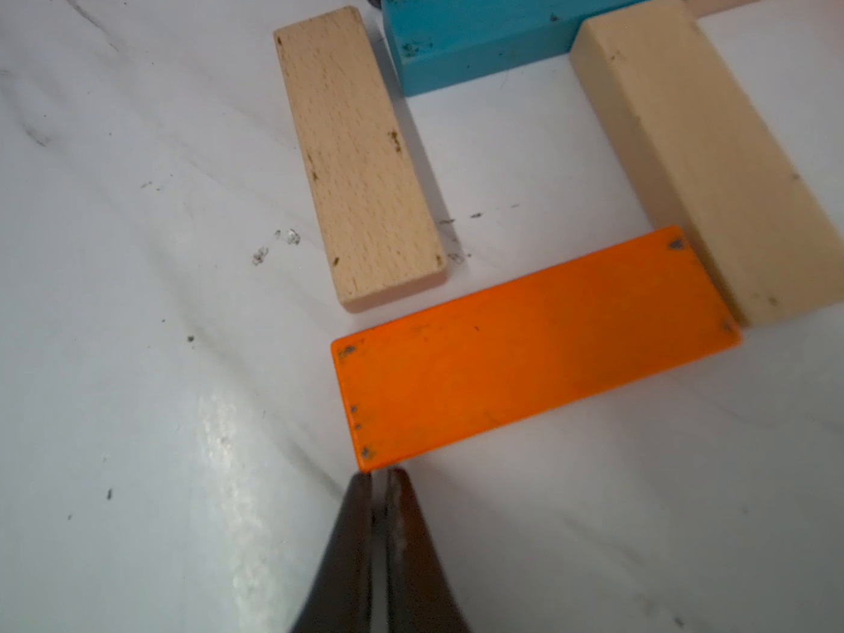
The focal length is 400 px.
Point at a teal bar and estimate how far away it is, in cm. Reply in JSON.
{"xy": [480, 20], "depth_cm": 12.2}
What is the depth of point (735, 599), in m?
0.085
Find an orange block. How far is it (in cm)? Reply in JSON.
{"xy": [620, 314], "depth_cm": 9.2}
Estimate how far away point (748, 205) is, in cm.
9.7
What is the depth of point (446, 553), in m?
0.093
